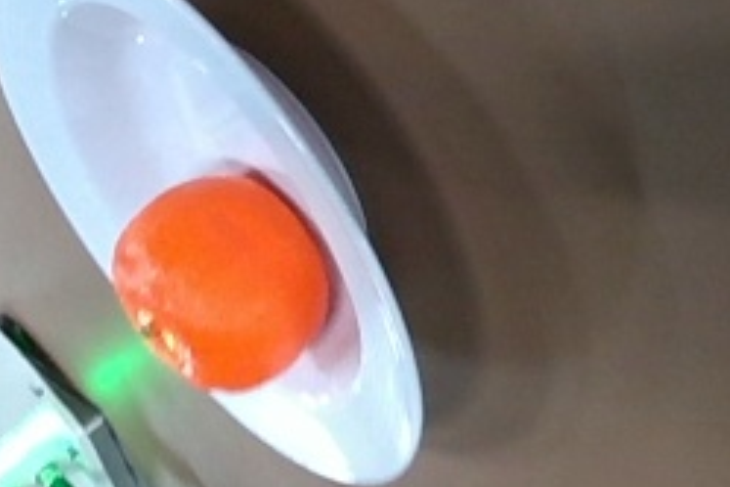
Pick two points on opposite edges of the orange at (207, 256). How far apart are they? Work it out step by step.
True size ~ 7.0 cm
Edge pixels: (159, 197), (294, 363)
Size in pixels = sqrt((294 - 159)**2 + (363 - 197)**2) = 214 px
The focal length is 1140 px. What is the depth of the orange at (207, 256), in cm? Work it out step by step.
Depth = focal length * true size / size in pixels = 1140 * 7.0 / 214 = 37.3 cm
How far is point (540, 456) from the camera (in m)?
0.37
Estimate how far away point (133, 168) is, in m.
0.44
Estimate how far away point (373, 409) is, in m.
0.37
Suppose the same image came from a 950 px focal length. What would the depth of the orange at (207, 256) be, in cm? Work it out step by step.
Depth = focal length * true size / size in pixels = 950 * 7.0 / 214 = 31.1 cm
